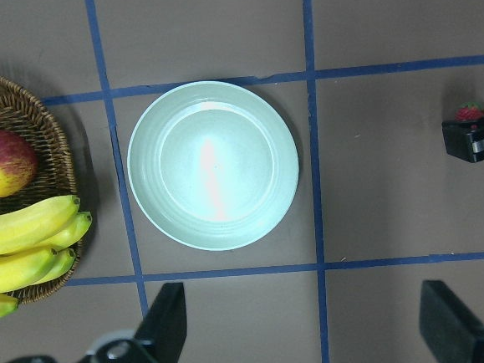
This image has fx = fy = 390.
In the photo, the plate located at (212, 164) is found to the left of the gripper.
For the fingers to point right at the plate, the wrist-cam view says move up.
